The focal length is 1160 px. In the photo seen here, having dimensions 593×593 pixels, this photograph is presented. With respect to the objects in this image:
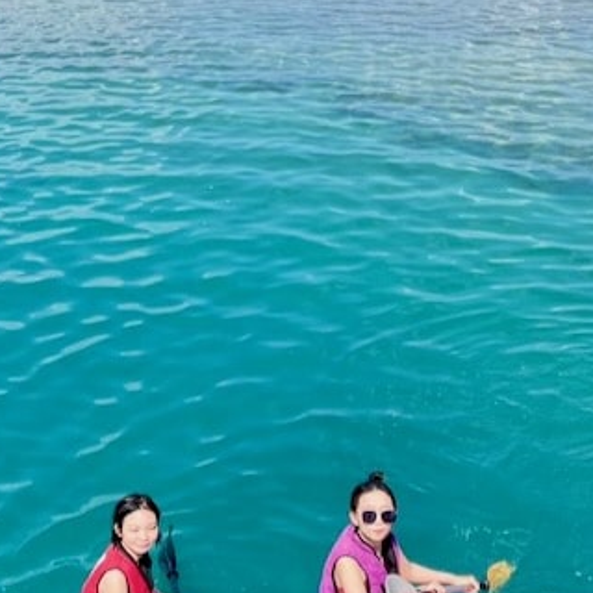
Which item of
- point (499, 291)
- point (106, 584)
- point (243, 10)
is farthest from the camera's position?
point (243, 10)

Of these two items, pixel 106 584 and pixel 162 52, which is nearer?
pixel 106 584

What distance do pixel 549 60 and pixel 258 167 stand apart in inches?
359

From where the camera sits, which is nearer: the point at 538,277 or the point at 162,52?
the point at 538,277

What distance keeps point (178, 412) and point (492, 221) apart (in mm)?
6907

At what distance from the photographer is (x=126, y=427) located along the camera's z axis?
1281 centimetres

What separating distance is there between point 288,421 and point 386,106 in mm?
11836

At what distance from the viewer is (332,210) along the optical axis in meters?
18.5

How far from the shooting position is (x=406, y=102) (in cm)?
2352

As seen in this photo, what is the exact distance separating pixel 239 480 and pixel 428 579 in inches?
124

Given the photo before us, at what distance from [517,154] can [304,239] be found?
16.8 ft

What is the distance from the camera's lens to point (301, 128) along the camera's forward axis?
876 inches

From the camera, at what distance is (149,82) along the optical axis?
25627 millimetres

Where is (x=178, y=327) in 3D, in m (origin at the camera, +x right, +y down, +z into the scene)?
(-1.53, 0.40, 15.00)

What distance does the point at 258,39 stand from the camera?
29.0 meters

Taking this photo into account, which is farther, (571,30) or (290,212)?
(571,30)

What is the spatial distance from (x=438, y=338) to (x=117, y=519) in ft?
22.6

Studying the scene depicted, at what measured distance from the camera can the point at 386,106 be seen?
919 inches

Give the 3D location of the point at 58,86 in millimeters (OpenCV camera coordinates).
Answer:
(-5204, -4593, 25240)

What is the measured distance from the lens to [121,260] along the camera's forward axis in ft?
55.4

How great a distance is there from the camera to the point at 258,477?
12.0 metres

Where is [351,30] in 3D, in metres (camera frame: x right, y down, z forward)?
(1.38, -6.74, 29.48)

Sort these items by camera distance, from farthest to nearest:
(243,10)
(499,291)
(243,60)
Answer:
(243,10) > (243,60) > (499,291)
